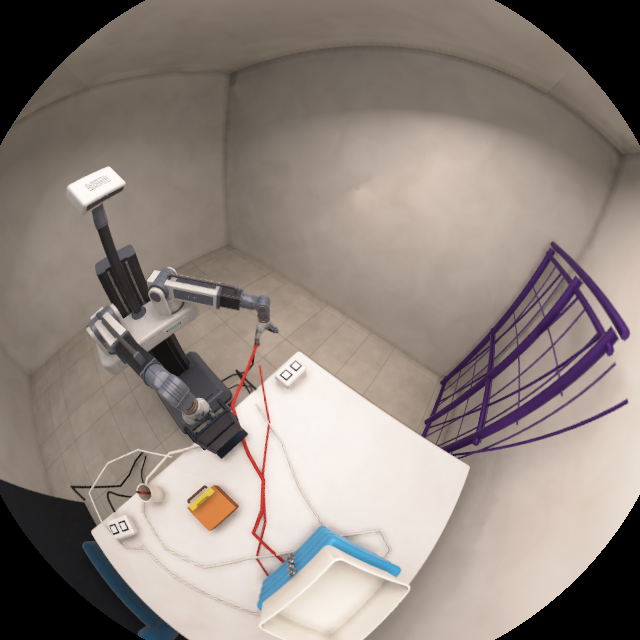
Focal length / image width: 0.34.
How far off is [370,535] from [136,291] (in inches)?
59.40

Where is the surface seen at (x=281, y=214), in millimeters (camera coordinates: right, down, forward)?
(-423, -1159, 2200)

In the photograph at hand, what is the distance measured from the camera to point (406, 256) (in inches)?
64.24

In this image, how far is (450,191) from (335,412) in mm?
1538

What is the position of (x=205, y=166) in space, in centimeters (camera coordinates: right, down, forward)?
(-146.7, -196.7, 206.6)

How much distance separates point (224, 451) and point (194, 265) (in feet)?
9.121

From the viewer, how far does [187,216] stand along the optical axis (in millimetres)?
2322

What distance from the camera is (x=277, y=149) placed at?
1723 mm

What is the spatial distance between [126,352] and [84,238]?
91.49 inches

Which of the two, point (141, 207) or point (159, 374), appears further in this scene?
point (141, 207)

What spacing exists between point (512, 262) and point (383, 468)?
152.3 cm

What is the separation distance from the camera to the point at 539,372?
2.705ft

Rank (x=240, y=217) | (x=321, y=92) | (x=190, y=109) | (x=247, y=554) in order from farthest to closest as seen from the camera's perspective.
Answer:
(x=240, y=217)
(x=190, y=109)
(x=321, y=92)
(x=247, y=554)

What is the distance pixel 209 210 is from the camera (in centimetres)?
255.0

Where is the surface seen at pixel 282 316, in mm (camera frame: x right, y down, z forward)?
(-397, -37, 2302)

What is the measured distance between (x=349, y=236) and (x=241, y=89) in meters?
2.279

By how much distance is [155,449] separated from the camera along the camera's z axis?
1.157 m

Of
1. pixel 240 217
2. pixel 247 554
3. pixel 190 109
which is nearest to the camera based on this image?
pixel 247 554

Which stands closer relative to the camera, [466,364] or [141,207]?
[466,364]

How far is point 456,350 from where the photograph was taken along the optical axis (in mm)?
1751

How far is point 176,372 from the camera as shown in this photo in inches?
52.14

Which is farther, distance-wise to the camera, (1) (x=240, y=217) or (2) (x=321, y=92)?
(1) (x=240, y=217)

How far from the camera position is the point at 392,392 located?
1860mm
